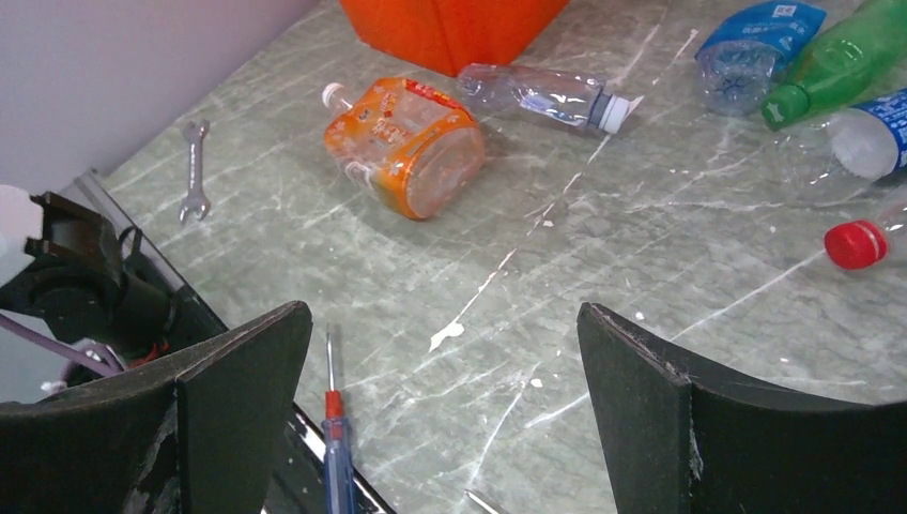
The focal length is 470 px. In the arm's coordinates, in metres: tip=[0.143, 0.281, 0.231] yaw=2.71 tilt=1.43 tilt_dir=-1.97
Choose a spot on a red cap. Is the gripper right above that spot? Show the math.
Red cap: at (855, 240)
Where the gripper would land: (529, 439)
Offset right in the picture ≈ 0.232 m
Offset up in the picture ≈ 0.108 m
Picture right, in the arm's axes = (cos(yaw), sin(yaw)) = (cos(2.71), sin(2.71)) = (-0.908, 0.418)
Picture up, in the arm's axes = (-sin(yaw), cos(yaw)) = (-0.418, -0.908)
Move = offset right · picture right + offset up · picture up = 0.232 · (-0.908, 0.418) + 0.108 · (-0.418, -0.908) = (-0.256, -0.001) m
New position = tip + move = (0.143, 0.281) + (-0.256, -0.001) = (-0.113, 0.280) m
Length of the move = √((-0.256)² + (-0.001)²) = 0.256 m
Lined up (within 0.02 m)? 0.256 ≥ 0.02, so no
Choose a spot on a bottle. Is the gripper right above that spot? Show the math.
Bottle: at (404, 144)
Where the gripper would land: (529, 439)
Offset right in the picture ≈ -0.084 m
Offset up in the picture ≈ 0.240 m
Picture right, in the arm's axes = (cos(yaw), sin(yaw)) = (cos(2.71), sin(2.71)) = (-0.908, 0.418)
Picture up, in the arm's axes = (-sin(yaw), cos(yaw)) = (-0.418, -0.908)
Move = offset right · picture right + offset up · picture up = -0.084 · (-0.908, 0.418) + 0.240 · (-0.418, -0.908) = (-0.024, -0.253) m
New position = tip + move = (0.143, 0.281) + (-0.024, -0.253) = (0.119, 0.028) m
Length of the move = √((-0.024)² + (-0.253)²) = 0.254 m
Lined up (within 0.02 m)? 0.254 ≥ 0.02, so no
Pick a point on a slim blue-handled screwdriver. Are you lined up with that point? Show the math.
Slim blue-handled screwdriver: at (335, 425)
Where the gripper would land: (529, 439)
Offset right in the picture ≈ -0.142 m
Offset up in the picture ≈ 0.013 m
Picture right, in the arm's axes = (cos(yaw), sin(yaw)) = (cos(2.71), sin(2.71)) = (-0.908, 0.418)
Picture up, in the arm's axes = (-sin(yaw), cos(yaw)) = (-0.418, -0.908)
Move = offset right · picture right + offset up · picture up = -0.142 · (-0.908, 0.418) + 0.013 · (-0.418, -0.908) = (0.124, -0.071) m
New position = tip + move = (0.143, 0.281) + (0.124, -0.071) = (0.267, 0.210) m
Length of the move = √(0.124² + (-0.071)²) = 0.143 m
Lined up (within 0.02 m)? 0.143 ≥ 0.02, so no
